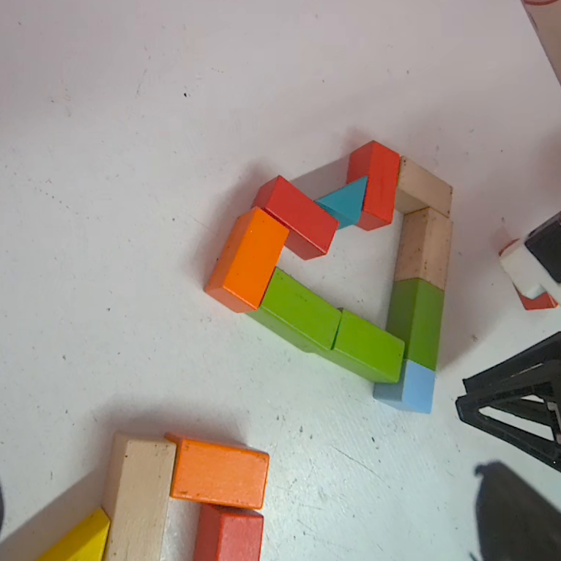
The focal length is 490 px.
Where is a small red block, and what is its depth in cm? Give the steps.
Pixel: (373, 162)
Edges: (366, 229), (377, 142)
Apparent size = √((377 - 366)² + (229 - 142)²) = 88 px
Actual size ≈ 6.7 cm
Distance = focal length × actual size / apparent size = 490 × 6.7 / 88 = 37.3 cm
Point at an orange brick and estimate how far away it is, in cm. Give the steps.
Pixel: (255, 242)
Edges: (227, 306), (269, 215)
Apparent size = √((269 - 227)² + (306 - 215)²) = 100 px
Actual size ≈ 6.4 cm
Distance = focal length × actual size / apparent size = 490 × 6.4 / 100 = 31.4 cm
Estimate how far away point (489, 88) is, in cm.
53.5
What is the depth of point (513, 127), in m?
0.539
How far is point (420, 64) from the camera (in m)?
0.494
